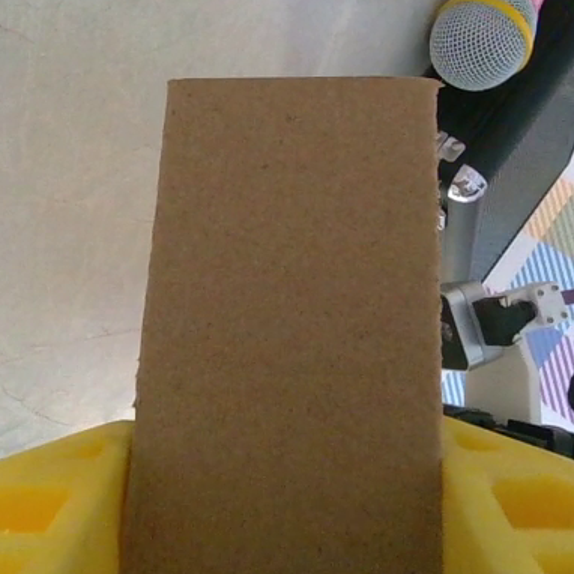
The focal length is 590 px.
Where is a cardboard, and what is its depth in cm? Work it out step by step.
Pixel: (284, 462)
Opposite edges: (143, 329), (438, 329)
Apparent size = 438 - 143 = 295 px
Actual size ≈ 4.0 cm
Depth = focal length × actual size / apparent size = 590 × 4.0 / 295 = 8.0 cm
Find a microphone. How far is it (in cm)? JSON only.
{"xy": [481, 36], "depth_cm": 28.9}
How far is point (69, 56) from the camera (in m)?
0.153
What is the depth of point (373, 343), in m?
0.079
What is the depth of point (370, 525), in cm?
7.4
